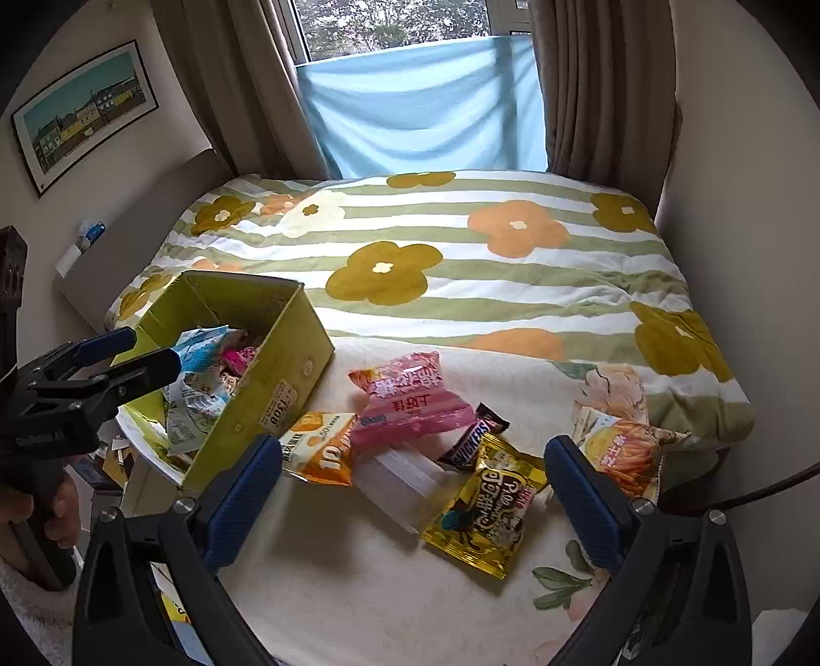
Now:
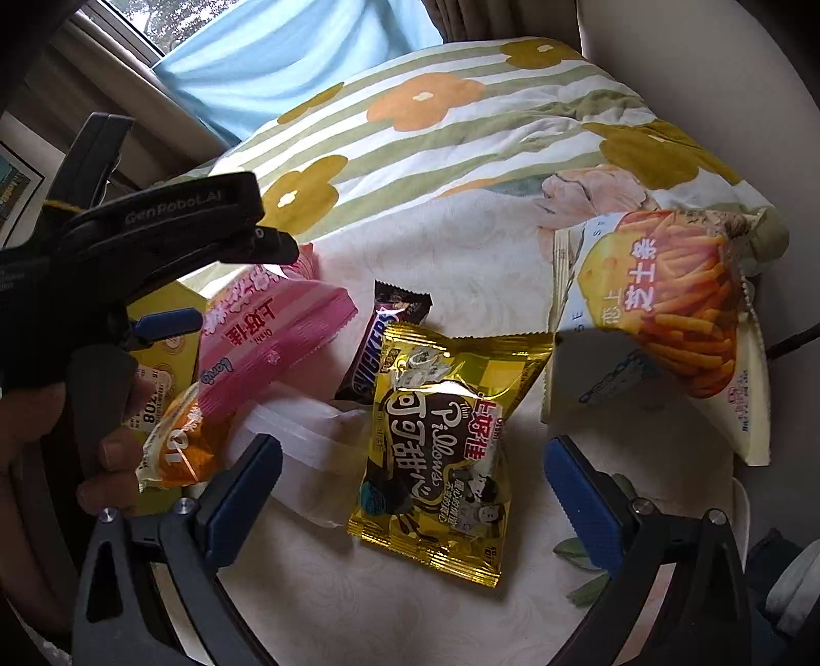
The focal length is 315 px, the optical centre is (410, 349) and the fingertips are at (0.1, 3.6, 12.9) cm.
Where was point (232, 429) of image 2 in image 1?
[361, 456]
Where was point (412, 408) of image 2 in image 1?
[495, 479]
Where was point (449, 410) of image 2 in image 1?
[512, 485]
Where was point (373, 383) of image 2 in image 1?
[468, 460]
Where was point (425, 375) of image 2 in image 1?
[503, 466]
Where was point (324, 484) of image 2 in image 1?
[422, 507]
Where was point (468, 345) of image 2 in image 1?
[524, 457]
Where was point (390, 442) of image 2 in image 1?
[477, 492]
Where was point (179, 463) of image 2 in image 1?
[335, 470]
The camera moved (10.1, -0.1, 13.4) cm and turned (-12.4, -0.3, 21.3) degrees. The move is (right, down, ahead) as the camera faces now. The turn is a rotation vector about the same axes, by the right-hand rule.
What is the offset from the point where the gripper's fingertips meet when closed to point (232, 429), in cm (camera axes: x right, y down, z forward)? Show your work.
Same point in image 1: (361, 456)
Lens distortion: too large to triangulate
Estimated depth ≈ 17.5 cm
Right of the camera ≈ -11.5 cm
Down from the camera ≈ 5.1 cm
From the fingertips = (right, down, depth) − fingertips = (-11.5, 5.1, 17.5) − (0.1, 3.6, 12.9) = (-11.6, 1.5, 4.6) cm
Between the fingers? no
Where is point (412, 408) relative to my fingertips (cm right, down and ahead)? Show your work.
Same point in image 1: (495, 479)
Lens distortion: too large to triangulate
Estimated depth ≈ 13.3 cm
Right of the camera = (x − centre x) × depth / focal length = (412 − 410) × 13.3 / 315 = 0.1 cm
Down from the camera = (y − centre y) × depth / focal length = (408 − 349) × 13.3 / 315 = 2.5 cm
From the fingertips = (right, down, depth) − fingertips = (0.1, 2.5, 13.3) − (0.1, 3.6, 12.9) = (0.0, -1.1, 0.4) cm
Between the fingers? maybe
